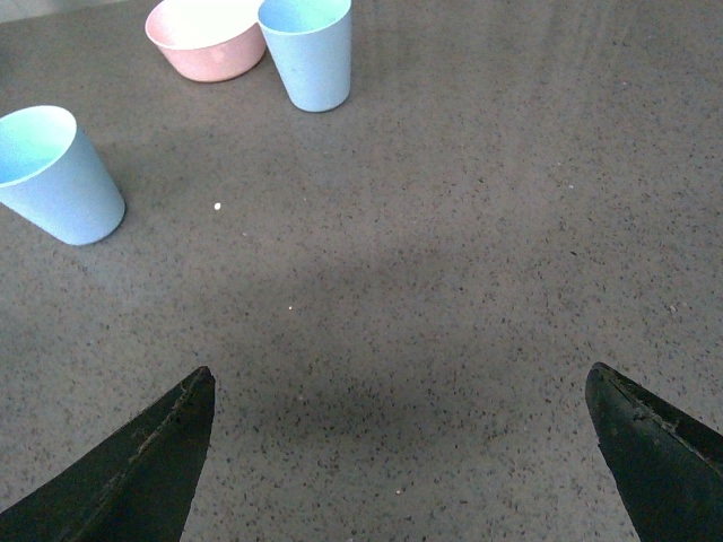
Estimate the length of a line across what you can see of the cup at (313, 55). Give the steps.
True size ≈ 6.5 cm
Edges: (272, 55), (350, 55)
Size in pixels = 350 - 272 = 78 px
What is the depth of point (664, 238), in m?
0.31
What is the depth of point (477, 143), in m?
0.37
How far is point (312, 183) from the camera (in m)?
0.36
